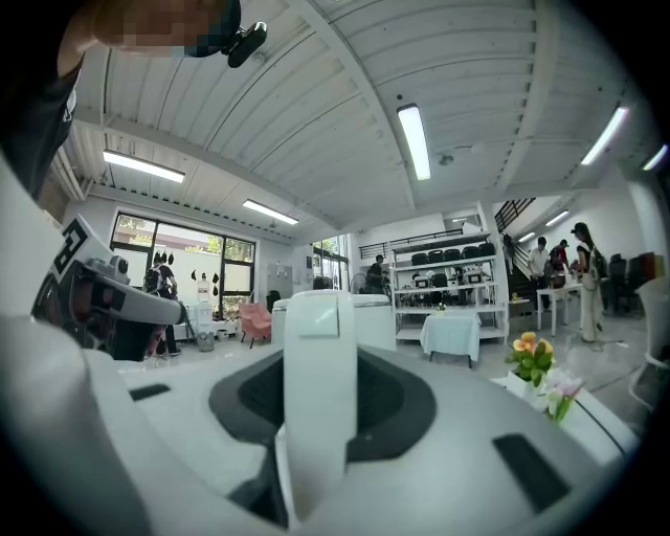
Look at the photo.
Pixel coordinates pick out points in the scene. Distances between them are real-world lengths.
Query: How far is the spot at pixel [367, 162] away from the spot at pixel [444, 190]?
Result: 1.73 m
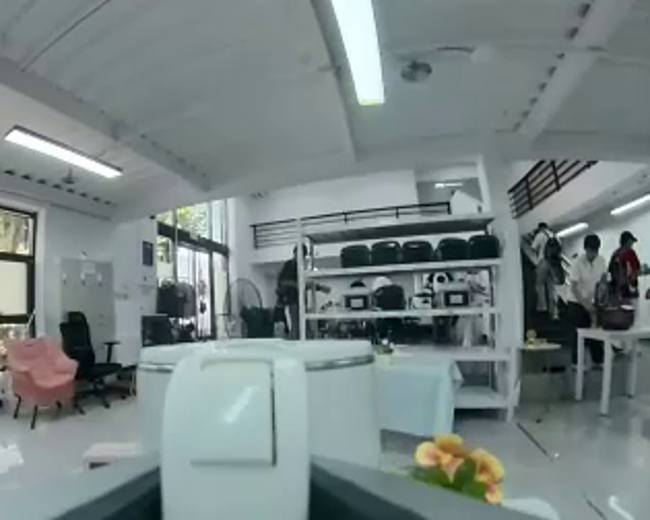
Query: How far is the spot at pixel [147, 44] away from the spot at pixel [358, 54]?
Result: 1.33 m
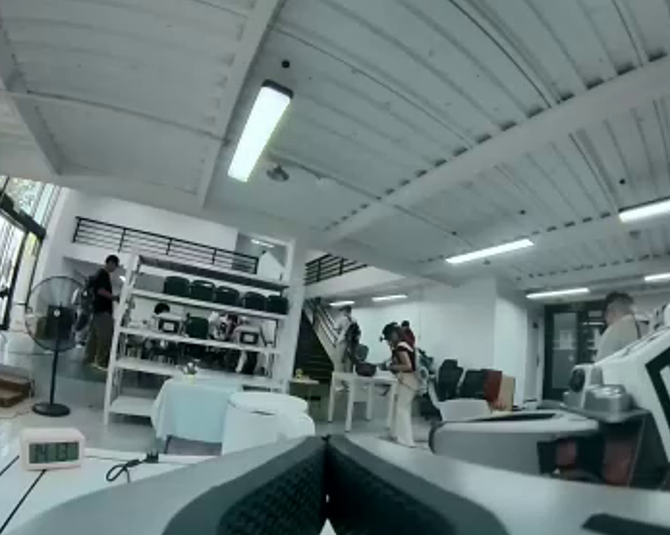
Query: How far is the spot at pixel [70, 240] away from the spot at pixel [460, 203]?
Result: 7.28 m
